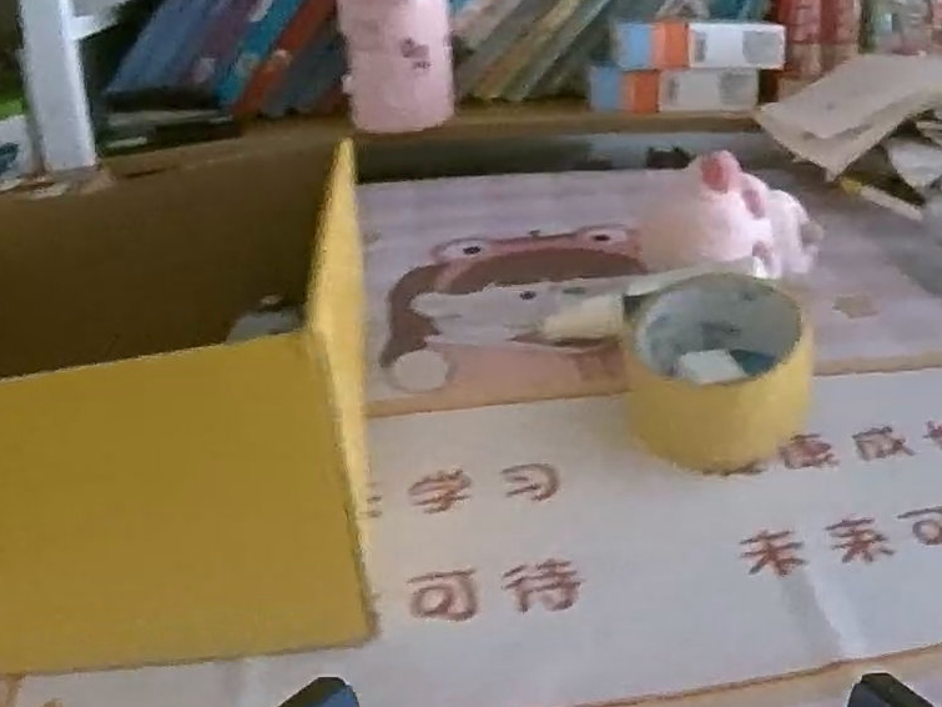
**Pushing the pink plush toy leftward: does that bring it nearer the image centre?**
Yes

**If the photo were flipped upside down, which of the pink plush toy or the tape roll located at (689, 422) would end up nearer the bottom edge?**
The pink plush toy

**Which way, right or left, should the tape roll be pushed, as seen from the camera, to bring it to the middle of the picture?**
Left

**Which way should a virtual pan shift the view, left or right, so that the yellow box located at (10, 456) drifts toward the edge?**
Right

